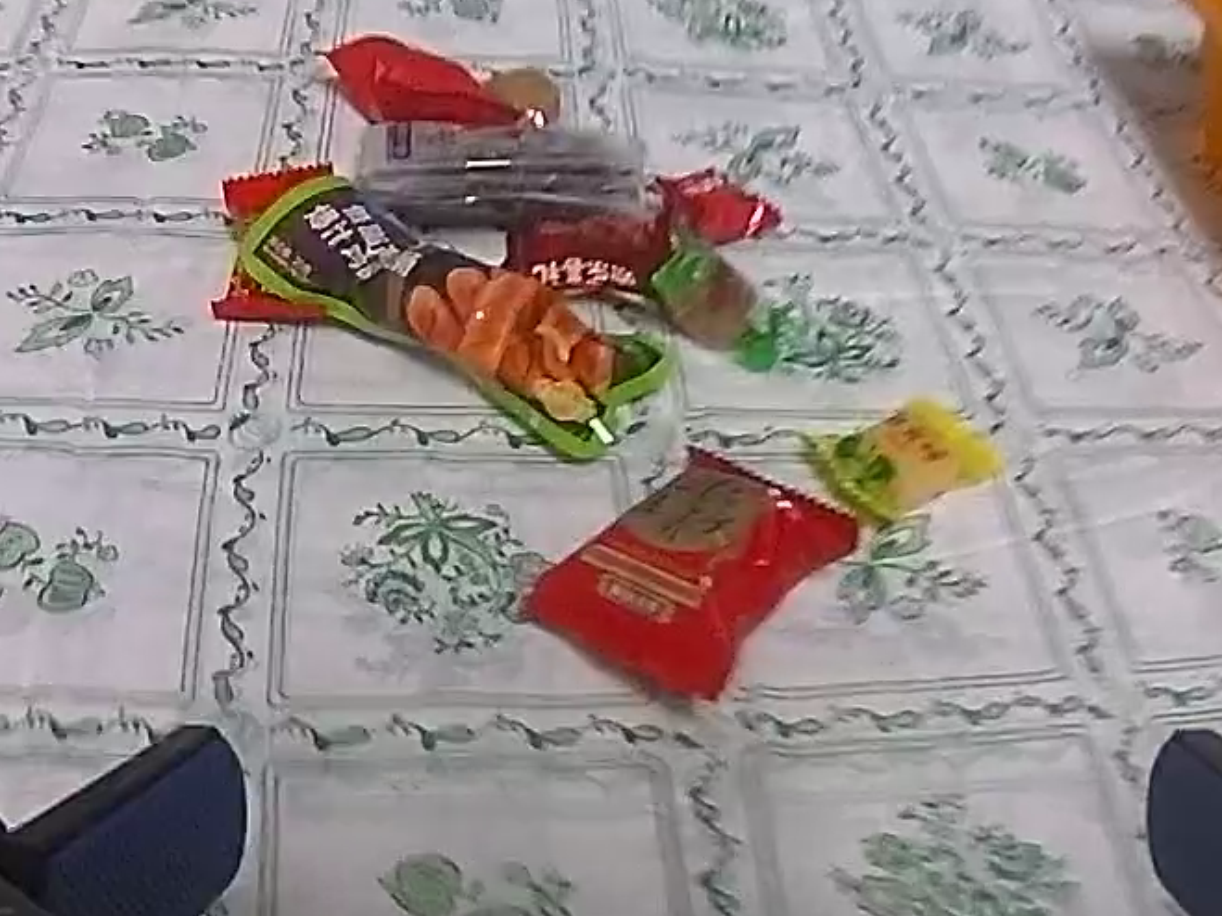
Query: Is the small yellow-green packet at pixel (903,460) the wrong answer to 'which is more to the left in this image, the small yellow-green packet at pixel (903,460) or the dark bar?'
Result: Yes.
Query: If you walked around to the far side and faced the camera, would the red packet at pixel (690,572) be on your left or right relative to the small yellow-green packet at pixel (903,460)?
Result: Right.
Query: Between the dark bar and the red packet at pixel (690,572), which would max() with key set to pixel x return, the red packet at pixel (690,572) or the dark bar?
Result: The red packet.
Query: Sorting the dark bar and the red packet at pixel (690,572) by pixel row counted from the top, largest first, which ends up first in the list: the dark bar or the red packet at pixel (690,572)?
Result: The red packet.
